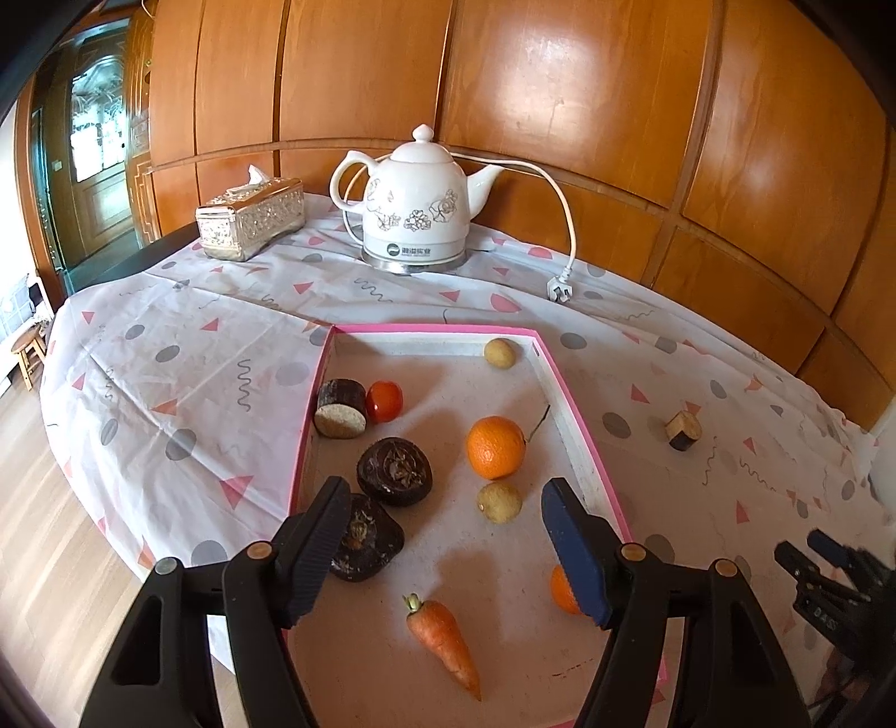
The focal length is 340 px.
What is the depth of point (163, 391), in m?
0.24
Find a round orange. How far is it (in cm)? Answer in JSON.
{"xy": [496, 443], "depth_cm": 19.9}
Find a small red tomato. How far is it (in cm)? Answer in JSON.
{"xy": [384, 395], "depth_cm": 23.1}
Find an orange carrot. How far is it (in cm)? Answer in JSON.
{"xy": [430, 623], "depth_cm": 13.4}
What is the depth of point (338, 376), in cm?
27.1
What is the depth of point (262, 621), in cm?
5.0
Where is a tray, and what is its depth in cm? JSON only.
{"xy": [362, 666], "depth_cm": 12.7}
